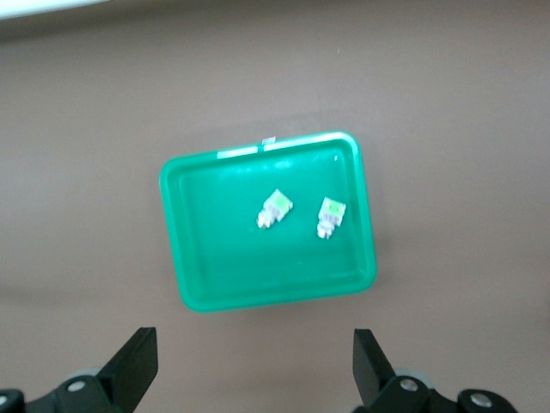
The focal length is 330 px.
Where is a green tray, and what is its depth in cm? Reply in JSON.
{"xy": [234, 264], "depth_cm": 58.7}
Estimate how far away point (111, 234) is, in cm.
60.2
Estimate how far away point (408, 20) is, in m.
0.526
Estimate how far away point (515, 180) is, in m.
0.540
